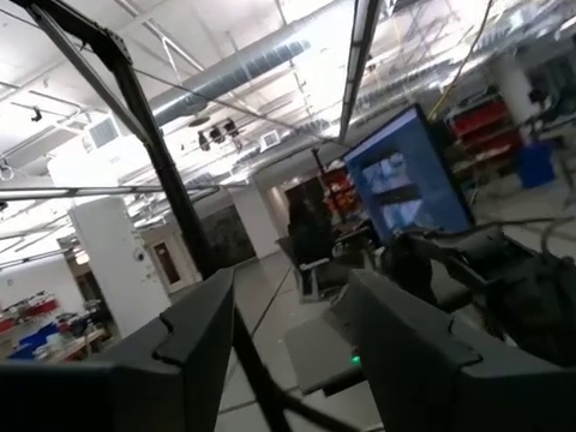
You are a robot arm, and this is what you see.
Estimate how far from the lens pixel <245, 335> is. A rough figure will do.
Pixel <245, 335> lies at roughly 32 in from the camera.
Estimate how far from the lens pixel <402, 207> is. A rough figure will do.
Pixel <402, 207> lies at roughly 54 in from the camera.
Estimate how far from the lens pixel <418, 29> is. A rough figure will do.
Pixel <418, 29> lies at roughly 214 in from the camera.
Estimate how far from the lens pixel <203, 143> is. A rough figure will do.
Pixel <203, 143> lies at roughly 221 in from the camera.
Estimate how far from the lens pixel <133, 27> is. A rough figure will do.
Pixel <133, 27> lies at roughly 125 in from the camera.
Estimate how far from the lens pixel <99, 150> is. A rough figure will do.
Pixel <99, 150> lies at roughly 154 in from the camera.
